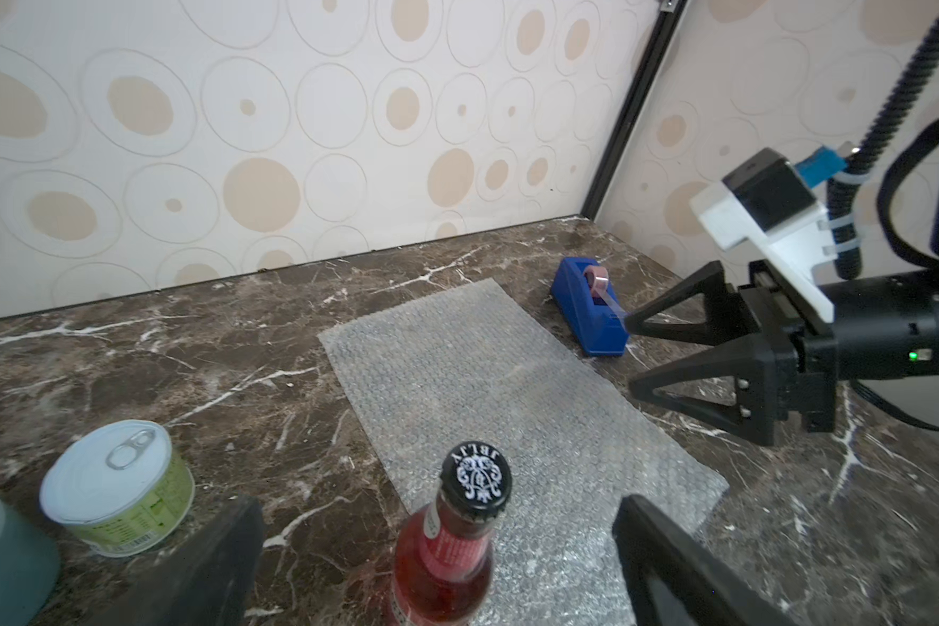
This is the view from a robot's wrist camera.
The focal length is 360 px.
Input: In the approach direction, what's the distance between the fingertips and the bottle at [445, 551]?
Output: About 3.1cm along the axis.
